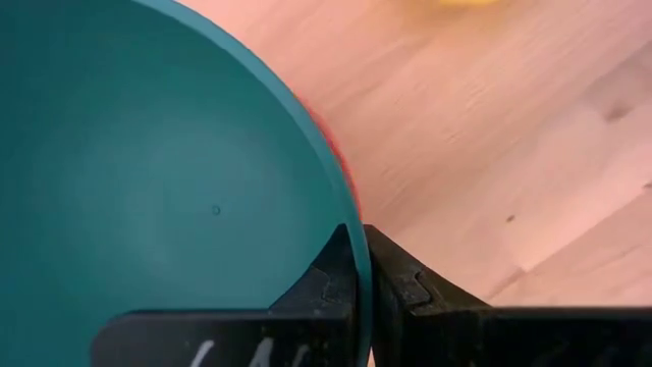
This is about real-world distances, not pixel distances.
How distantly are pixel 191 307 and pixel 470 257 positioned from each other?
0.181m

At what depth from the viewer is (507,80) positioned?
17.2cm

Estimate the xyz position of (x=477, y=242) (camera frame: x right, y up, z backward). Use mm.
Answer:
(103, -38, -228)

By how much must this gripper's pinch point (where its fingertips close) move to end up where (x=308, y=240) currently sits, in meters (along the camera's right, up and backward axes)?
(-0.018, -0.001, -0.013)

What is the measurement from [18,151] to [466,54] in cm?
20.2

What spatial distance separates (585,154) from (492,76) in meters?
0.096

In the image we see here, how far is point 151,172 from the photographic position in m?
0.131

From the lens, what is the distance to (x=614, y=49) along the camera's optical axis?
0.537 ft

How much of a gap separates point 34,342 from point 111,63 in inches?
4.43

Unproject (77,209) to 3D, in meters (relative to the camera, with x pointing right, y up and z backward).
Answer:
(-0.102, -0.009, -0.133)

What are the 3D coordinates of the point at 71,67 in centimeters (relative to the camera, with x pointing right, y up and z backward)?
(-8.5, 3.9, -10.8)

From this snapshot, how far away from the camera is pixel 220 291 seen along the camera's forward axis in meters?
0.140

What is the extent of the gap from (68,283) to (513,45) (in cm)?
23.7

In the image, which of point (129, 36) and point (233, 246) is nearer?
point (129, 36)

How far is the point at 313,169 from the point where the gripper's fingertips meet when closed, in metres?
0.029

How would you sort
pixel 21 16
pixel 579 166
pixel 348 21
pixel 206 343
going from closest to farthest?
pixel 206 343 → pixel 21 16 → pixel 348 21 → pixel 579 166

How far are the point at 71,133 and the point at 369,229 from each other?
4.53 inches

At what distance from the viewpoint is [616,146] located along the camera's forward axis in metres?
0.208

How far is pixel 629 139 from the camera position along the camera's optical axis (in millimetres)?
207

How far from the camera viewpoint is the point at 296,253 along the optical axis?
0.415 ft

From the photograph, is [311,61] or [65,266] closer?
[65,266]

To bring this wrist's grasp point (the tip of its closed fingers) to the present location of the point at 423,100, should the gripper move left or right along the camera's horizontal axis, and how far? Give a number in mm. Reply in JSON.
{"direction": "right", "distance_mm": 42}

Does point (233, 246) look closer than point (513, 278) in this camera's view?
Yes

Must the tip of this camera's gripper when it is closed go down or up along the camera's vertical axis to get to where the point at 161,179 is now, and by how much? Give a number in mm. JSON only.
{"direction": "up", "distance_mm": 22}

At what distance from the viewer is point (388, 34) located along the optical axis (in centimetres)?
17.7

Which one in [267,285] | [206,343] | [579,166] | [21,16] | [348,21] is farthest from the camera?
[579,166]

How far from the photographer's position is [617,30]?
16.2 centimetres
